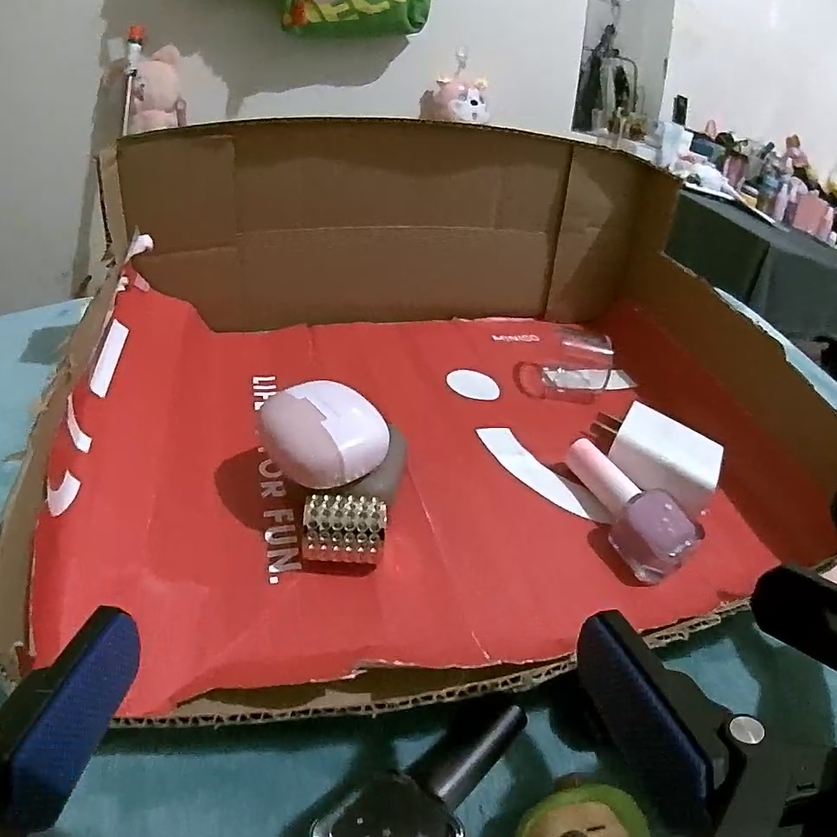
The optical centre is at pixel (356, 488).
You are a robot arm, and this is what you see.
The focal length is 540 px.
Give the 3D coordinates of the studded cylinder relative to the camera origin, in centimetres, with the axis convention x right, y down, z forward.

-0.3, 2.5, 19.3

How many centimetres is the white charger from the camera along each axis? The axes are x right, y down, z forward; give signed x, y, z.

15.0, -0.1, 22.4

